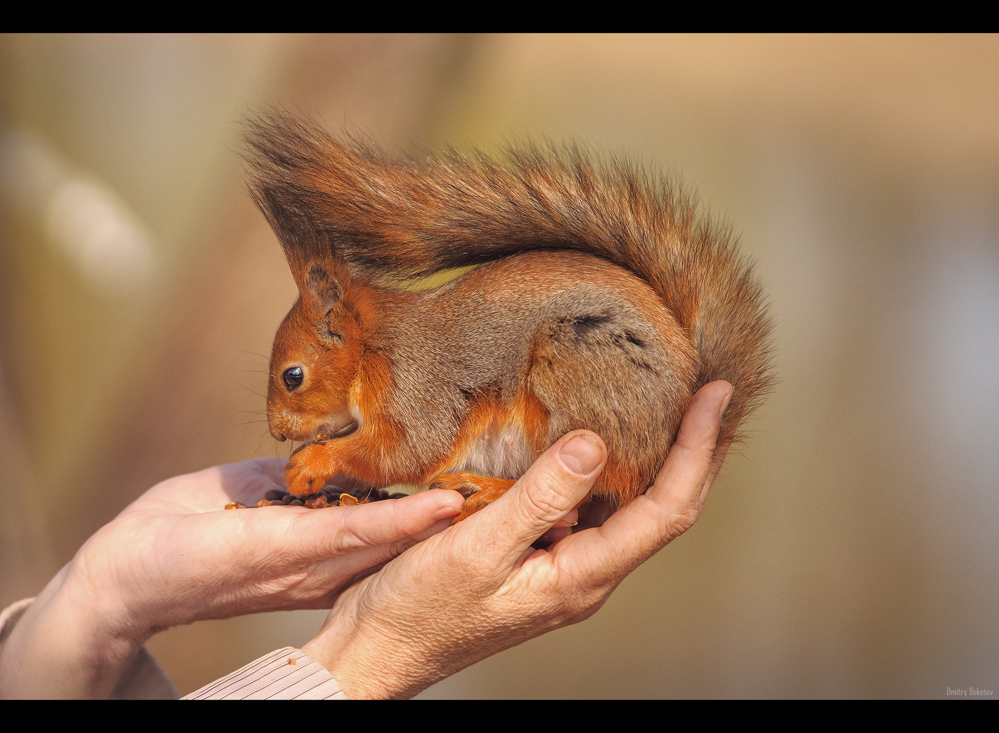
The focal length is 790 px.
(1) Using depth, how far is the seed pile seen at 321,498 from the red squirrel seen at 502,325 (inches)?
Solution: 3.5 in
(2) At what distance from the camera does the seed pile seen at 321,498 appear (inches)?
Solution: 10.7 in
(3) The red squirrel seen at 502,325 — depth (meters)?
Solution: 0.252 m
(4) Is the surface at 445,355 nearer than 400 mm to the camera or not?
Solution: yes
